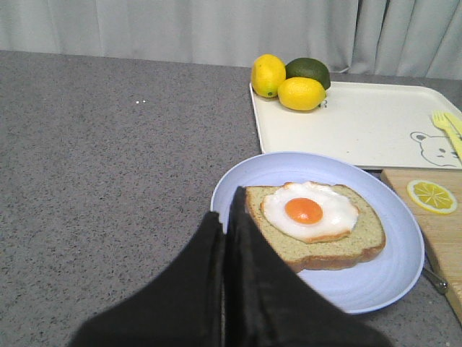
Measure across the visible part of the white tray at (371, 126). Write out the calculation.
Real size ≈ 30.9 cm
Edges: (257, 125), (432, 125)
Size in pixels = 432 - 257 = 175 px
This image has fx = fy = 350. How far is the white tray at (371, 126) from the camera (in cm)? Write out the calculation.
Depth = focal length · real size / size in pixels = 350 · 30.9 / 175 = 61.8 cm
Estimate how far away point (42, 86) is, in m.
0.629
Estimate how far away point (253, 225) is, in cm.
11.0
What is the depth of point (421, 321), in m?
0.333
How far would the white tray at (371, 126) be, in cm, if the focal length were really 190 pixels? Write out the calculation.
Depth = focal length · real size / size in pixels = 190 · 30.9 / 175 = 33.5 cm
